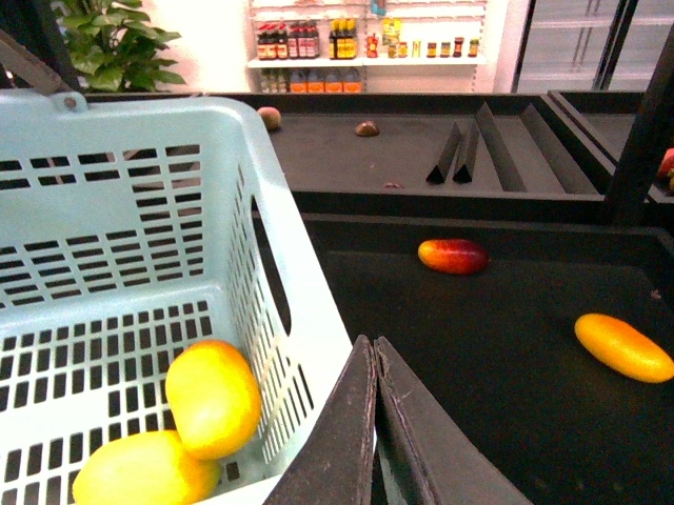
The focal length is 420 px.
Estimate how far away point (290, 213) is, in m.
0.25
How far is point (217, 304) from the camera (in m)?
0.42
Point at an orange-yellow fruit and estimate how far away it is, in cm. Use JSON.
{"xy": [623, 348], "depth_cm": 55.4}
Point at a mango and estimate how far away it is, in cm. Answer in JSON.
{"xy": [213, 396], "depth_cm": 29.4}
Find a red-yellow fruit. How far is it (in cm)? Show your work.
Pixel: (453, 256)
Opposite edges: (418, 256), (488, 256)
Size in pixels = 488 − 418 = 70 px
Actual size ≈ 12.2 cm
Depth = focal length × actual size ÷ size in pixels = 420 × 12.2 ÷ 70 = 73.2 cm
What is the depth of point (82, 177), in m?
0.31
